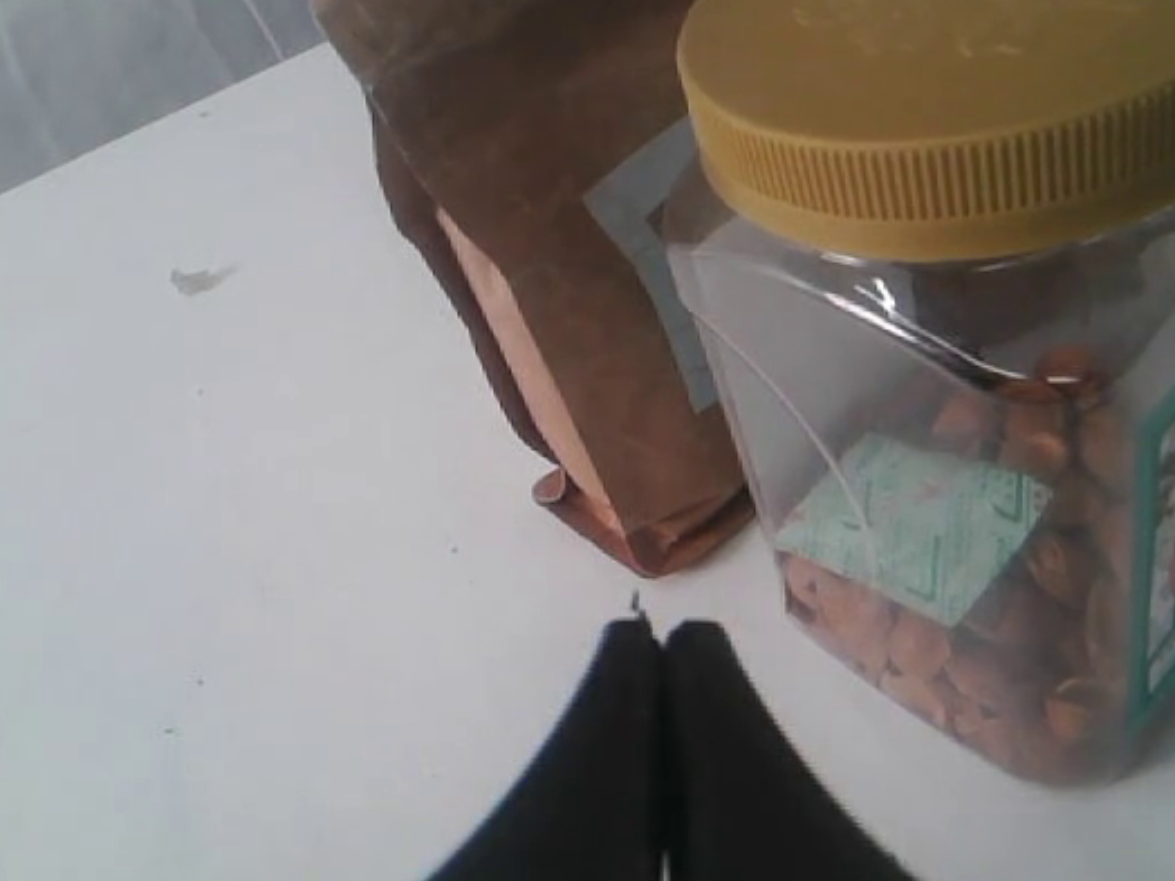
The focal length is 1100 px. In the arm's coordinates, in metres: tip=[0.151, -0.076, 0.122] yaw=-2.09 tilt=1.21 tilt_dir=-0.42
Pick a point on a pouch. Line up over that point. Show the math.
Pouch: at (541, 209)
Spot straight below the gripper: below the picture
Offset right in the picture: about -0.031 m
Offset up in the picture: about 0.139 m
Picture right, in the arm's axes = (cos(yaw), sin(yaw)) = (cos(-2.09), sin(-2.09)) = (-0.496, -0.868)
Picture up, in the arm's axes = (-sin(yaw), cos(yaw)) = (0.868, -0.496)
Move = offset right * picture right + offset up * picture up = -0.031 * (-0.496, -0.868) + 0.139 * (0.868, -0.496) = (0.136, -0.042) m
Goal = tip + move = (0.151, -0.076) + (0.136, -0.042) = (0.287, -0.118) m
Distance to move = sqrt(0.136^2 + (-0.042)^2) = 0.142 m
Lined up before the move (within 0.02 m)? 0.142 >= 0.02, so no
